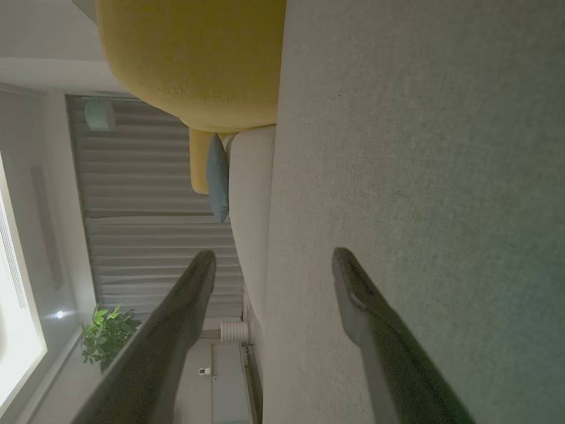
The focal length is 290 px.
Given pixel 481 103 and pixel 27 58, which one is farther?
pixel 27 58

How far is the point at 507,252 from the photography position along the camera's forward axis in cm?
10.5

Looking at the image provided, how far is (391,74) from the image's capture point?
160mm

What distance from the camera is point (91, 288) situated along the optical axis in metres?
3.73

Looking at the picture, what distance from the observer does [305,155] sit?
0.896 ft

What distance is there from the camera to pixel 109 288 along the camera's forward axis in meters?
3.84

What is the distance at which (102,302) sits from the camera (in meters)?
3.85

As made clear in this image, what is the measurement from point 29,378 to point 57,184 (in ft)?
7.16

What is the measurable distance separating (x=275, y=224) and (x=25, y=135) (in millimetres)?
3770

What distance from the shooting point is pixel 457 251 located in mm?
122

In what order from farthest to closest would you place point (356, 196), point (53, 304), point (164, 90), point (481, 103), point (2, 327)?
point (53, 304) → point (2, 327) → point (164, 90) → point (356, 196) → point (481, 103)

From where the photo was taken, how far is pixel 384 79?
16.4cm

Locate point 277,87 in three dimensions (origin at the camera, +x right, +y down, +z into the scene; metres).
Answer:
(-0.010, -0.233, 0.562)

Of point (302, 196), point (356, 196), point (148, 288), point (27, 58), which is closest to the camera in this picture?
point (356, 196)

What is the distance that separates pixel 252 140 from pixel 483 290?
0.85 m

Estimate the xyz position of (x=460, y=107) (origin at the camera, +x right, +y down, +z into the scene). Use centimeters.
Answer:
(7.2, -4.2, 12.2)

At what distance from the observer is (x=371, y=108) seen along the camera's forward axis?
0.573 feet

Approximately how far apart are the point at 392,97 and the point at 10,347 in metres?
3.94

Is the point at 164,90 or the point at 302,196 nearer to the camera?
the point at 302,196

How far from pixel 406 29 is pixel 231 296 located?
441.6 centimetres

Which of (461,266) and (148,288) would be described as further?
(148,288)

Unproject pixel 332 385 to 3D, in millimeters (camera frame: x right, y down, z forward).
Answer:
(38, 133, 213)

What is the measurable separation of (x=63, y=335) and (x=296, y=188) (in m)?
4.55
